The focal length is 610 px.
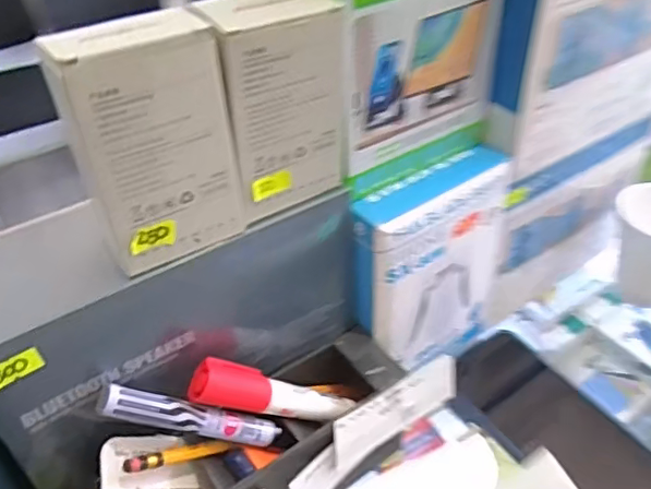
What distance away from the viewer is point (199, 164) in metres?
0.27

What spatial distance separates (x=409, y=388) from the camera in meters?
0.38

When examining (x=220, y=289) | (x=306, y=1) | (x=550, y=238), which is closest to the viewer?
(x=306, y=1)

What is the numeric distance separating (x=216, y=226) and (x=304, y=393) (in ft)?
0.39

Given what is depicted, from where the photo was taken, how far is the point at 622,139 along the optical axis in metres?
0.46

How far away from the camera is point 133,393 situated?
0.30m

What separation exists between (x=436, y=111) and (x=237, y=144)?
13.0cm

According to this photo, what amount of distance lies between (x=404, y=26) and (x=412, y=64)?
0.02 metres

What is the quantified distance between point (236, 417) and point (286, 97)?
0.17m

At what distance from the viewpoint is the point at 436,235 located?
1.199ft

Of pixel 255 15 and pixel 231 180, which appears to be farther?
pixel 231 180

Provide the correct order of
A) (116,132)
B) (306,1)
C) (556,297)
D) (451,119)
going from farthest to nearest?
(556,297)
(451,119)
(306,1)
(116,132)

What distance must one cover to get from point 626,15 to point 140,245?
31.6 centimetres

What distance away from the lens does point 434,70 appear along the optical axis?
1.087 feet

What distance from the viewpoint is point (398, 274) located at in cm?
36.5

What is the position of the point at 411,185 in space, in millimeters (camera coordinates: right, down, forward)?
(52, -36, 362)

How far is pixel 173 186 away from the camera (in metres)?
0.27

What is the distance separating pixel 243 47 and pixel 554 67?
0.651ft

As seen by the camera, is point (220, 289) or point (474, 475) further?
point (220, 289)

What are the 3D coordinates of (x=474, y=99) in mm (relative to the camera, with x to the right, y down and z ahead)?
(91, -88, 364)

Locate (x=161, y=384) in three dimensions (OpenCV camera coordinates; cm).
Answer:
(-8.6, 7.4, 32.7)

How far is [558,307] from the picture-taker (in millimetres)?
726

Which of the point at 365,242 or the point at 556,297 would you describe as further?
the point at 556,297
